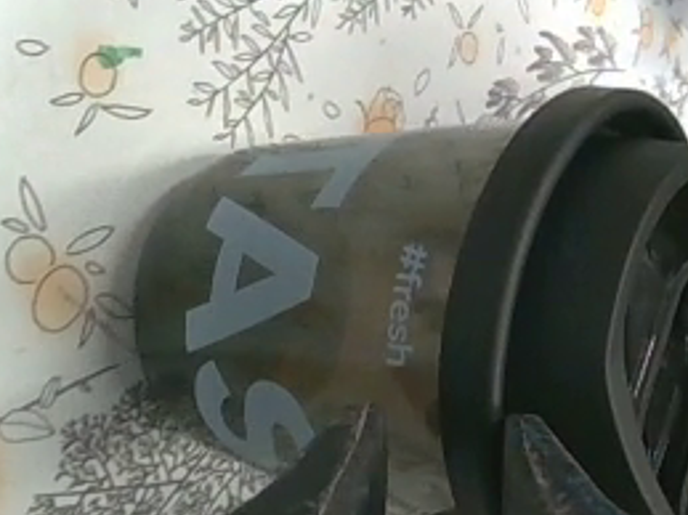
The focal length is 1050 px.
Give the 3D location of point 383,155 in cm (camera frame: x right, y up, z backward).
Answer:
(0.7, 1.8, -18.4)

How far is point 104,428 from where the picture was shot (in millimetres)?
211

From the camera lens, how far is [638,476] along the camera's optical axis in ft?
0.46

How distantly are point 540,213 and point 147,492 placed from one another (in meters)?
0.11

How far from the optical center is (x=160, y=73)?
0.699 feet

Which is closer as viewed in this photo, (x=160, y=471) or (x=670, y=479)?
(x=670, y=479)

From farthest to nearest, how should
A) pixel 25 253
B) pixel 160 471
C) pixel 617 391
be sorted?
pixel 160 471
pixel 25 253
pixel 617 391

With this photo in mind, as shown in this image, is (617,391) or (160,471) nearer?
(617,391)

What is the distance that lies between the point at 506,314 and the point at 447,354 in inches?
0.42

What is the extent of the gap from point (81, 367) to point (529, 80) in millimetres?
187

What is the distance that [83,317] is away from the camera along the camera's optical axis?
20.4cm

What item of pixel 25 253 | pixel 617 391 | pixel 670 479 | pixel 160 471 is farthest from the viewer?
pixel 160 471

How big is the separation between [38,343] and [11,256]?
0.057 ft

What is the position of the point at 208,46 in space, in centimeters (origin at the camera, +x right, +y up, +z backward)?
(-2.8, 4.4, -22.2)

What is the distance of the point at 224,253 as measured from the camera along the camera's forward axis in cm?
19.2

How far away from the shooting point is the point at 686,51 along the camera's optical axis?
1.455 ft

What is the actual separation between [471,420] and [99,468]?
0.312 ft

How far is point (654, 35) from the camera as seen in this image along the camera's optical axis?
0.41m

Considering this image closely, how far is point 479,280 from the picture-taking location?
0.485ft

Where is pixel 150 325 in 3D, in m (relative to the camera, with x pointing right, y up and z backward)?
(-0.037, -0.013, -0.208)

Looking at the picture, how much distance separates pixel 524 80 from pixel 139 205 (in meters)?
0.16

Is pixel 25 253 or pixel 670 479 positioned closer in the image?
pixel 670 479

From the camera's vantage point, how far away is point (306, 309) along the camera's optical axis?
174 millimetres
